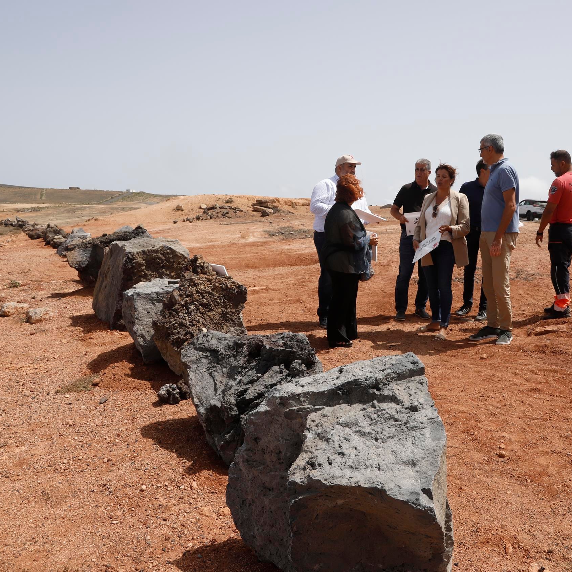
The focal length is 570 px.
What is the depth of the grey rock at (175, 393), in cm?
503.5
